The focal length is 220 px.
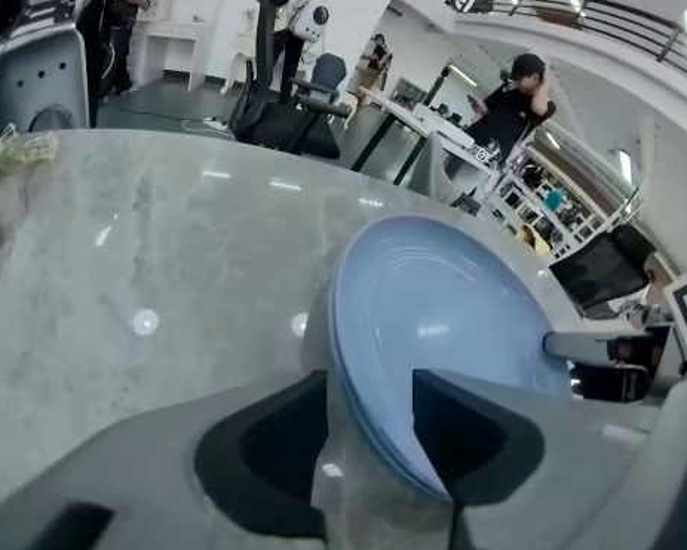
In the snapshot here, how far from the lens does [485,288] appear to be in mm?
211

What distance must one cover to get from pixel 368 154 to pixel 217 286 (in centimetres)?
138.0

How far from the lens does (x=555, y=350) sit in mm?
165

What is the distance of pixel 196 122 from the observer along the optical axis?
1.583 metres

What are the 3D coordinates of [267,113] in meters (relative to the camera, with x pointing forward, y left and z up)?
(1.017, 0.427, 0.856)

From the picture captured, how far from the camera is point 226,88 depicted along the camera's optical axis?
2075 mm

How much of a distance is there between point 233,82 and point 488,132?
3.073 meters

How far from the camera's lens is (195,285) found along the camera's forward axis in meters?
0.139

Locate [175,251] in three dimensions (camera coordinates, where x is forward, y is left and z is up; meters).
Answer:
(0.145, 0.122, 0.016)

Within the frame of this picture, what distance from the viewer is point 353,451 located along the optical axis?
11.5 cm

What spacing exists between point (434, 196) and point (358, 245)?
53.1 centimetres

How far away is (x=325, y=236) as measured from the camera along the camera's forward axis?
21.2 cm

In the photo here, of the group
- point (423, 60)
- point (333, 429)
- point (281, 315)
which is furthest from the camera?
point (423, 60)

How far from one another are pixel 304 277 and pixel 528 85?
1.735m

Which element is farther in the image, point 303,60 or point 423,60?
point 423,60

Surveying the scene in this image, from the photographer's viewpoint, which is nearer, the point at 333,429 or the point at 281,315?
the point at 333,429

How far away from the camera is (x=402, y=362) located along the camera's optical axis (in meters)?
0.157

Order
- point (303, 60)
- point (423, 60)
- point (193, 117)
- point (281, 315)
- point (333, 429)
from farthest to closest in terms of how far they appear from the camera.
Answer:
1. point (423, 60)
2. point (303, 60)
3. point (193, 117)
4. point (281, 315)
5. point (333, 429)

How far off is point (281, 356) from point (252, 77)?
1258 millimetres

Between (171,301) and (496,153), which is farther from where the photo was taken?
(496,153)

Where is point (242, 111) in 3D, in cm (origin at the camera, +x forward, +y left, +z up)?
(88.8, 50.5, 76.9)

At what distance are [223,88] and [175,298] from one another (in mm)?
3299

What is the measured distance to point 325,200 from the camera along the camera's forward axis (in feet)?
0.805
